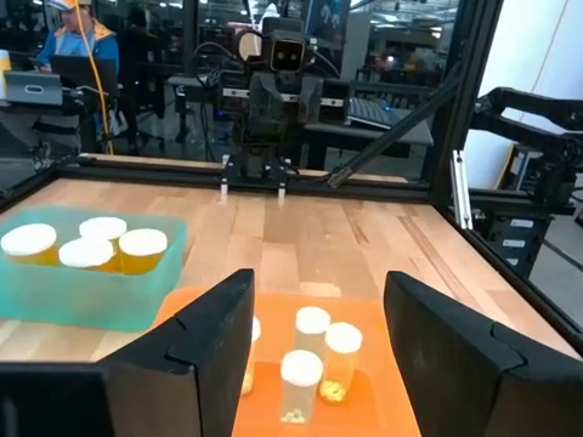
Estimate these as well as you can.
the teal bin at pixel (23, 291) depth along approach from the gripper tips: 21 cm
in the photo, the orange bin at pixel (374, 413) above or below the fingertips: Below
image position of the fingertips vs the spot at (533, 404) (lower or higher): Higher
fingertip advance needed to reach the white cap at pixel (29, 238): 25 cm
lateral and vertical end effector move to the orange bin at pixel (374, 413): Right: 6 cm, down: 19 cm
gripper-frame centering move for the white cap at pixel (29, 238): Left: 25 cm, down: 9 cm
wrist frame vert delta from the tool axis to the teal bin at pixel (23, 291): Down: 12 cm
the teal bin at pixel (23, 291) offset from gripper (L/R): Left: 25 cm
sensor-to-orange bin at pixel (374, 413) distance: 31 cm
